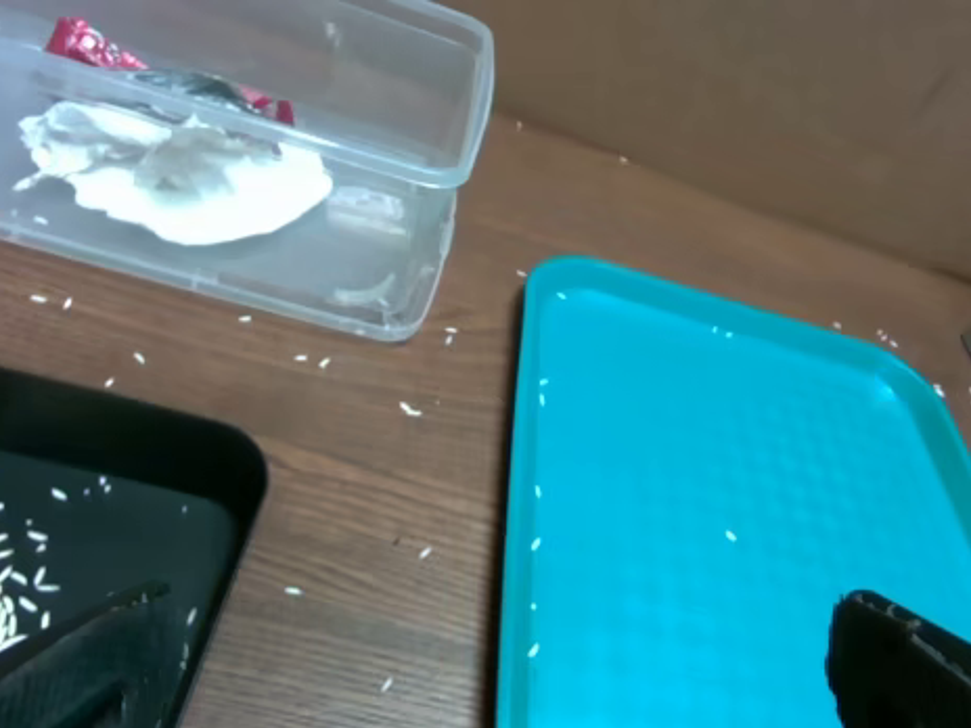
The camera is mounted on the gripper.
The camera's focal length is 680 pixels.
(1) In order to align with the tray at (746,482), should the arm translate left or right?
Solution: Right
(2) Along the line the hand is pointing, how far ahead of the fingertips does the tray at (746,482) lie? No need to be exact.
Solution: 24 cm
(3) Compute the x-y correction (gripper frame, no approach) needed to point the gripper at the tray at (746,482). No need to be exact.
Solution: Right by 13 cm; down by 14 cm
